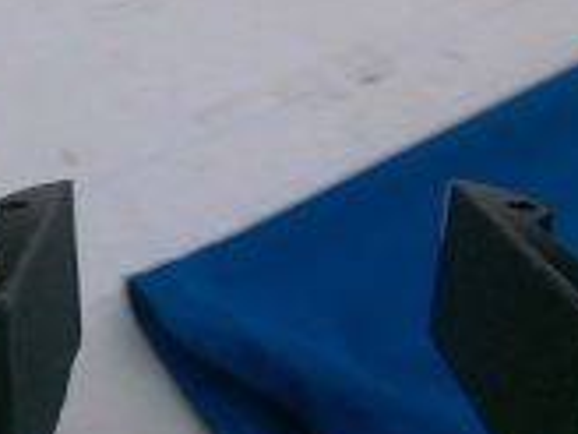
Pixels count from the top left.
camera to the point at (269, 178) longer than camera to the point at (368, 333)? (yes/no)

yes

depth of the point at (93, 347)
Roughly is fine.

~17 cm

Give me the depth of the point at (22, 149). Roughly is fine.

~20 cm

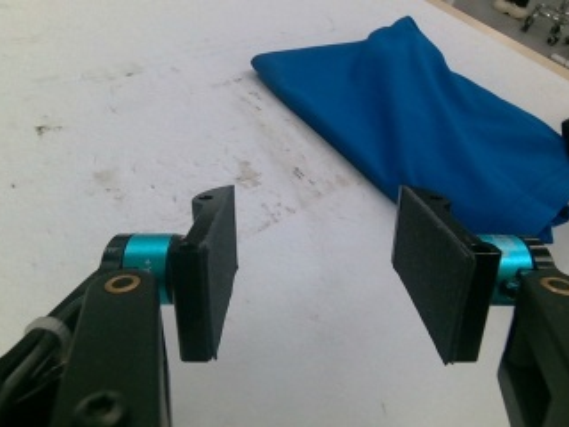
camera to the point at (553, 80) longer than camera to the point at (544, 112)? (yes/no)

yes

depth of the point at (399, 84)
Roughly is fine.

~31 cm

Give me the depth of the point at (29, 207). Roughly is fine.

~18 cm

